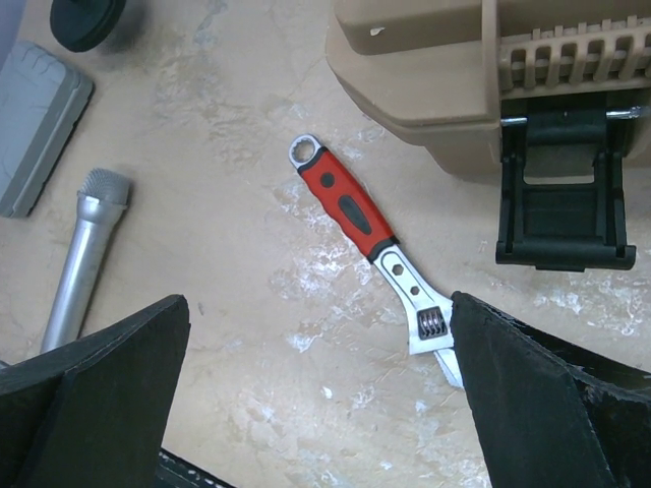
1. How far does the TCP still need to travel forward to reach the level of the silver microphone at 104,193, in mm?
270
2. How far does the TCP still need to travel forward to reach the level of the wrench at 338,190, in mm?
206
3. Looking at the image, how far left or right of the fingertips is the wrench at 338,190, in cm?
1.7 to the right
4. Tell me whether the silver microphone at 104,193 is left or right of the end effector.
left
